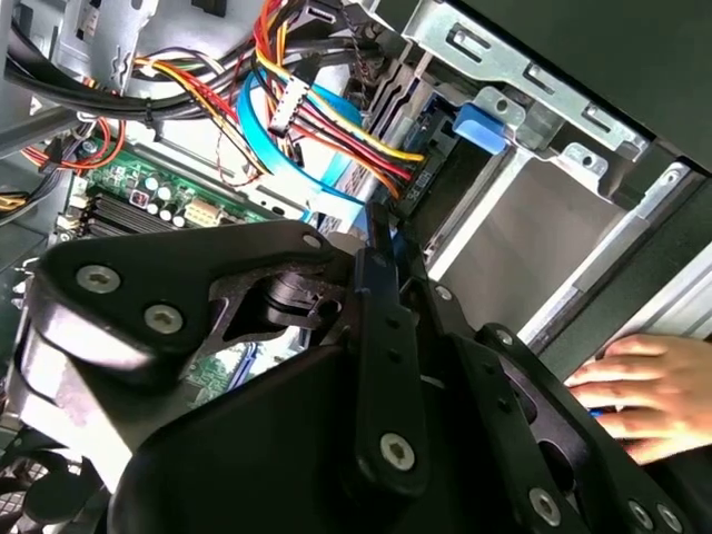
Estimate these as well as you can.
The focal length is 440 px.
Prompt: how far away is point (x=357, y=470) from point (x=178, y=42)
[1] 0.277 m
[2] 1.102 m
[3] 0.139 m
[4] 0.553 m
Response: [1] 0.277 m

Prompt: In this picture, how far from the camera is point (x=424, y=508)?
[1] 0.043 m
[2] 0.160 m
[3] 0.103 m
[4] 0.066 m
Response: [4] 0.066 m

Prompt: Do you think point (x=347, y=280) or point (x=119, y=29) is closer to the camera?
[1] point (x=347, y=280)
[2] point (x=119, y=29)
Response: [1] point (x=347, y=280)

